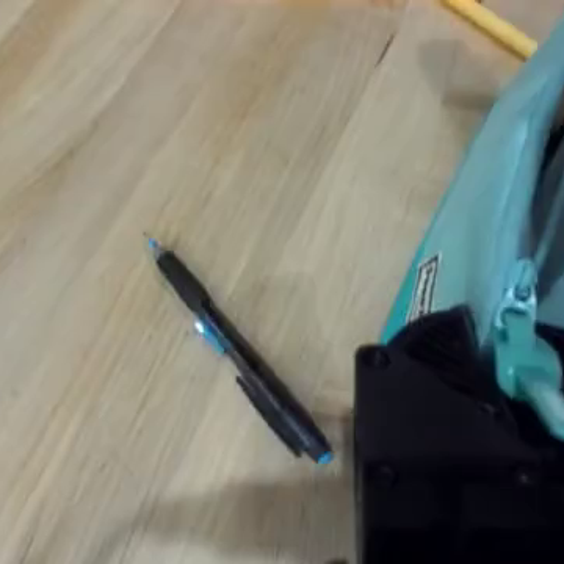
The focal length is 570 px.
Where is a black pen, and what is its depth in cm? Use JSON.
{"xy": [240, 357], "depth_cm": 26.6}
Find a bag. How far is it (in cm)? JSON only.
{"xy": [475, 235], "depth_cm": 19.6}
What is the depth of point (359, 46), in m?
0.351
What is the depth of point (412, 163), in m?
0.316
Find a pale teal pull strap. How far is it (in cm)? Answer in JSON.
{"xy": [533, 357], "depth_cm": 16.8}
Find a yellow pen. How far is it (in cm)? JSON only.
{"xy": [491, 24], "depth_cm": 34.6}
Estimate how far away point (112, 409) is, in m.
0.265
